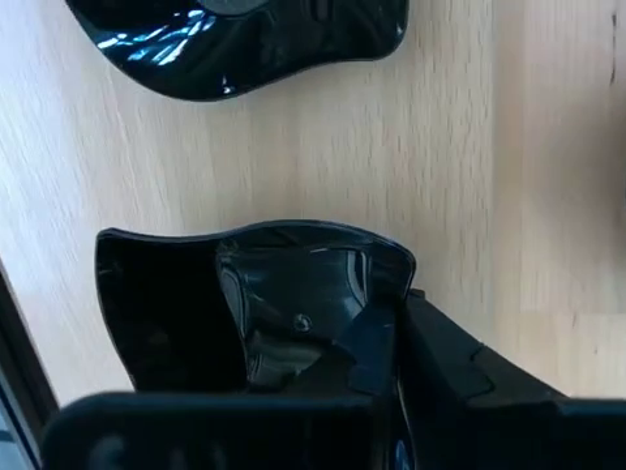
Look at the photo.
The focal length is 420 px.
Input: Could you figure out which of point (189, 72) and point (312, 422) is farther away?
A: point (189, 72)
B: point (312, 422)
Output: A
Input: What's the camera depth reading for point (603, 28)?
A: 0.11 m
B: 0.06 m
C: 0.08 m
Output: A
Input: What depth would a depth sensor at the camera report for point (540, 99)?
A: 0.12 m
B: 0.07 m
Output: A
Input: Need depth of point (614, 24) from the camera.
A: 0.33 m
B: 0.06 m
C: 0.19 m
D: 0.11 m
Output: D
Input: How far back from the lens is point (515, 345)?
A: 0.42 m
B: 0.25 m
C: 0.14 m
D: 0.08 m
Output: C
Input: Let me check the distance from point (603, 28) to point (189, 72).
A: 0.11 m
B: 0.07 m
C: 0.03 m
D: 0.04 m
Output: A
Input: How far would I have to move to get from point (312, 422) to point (515, 345) in a straight line?
A: 0.13 m
B: 0.21 m
Output: A
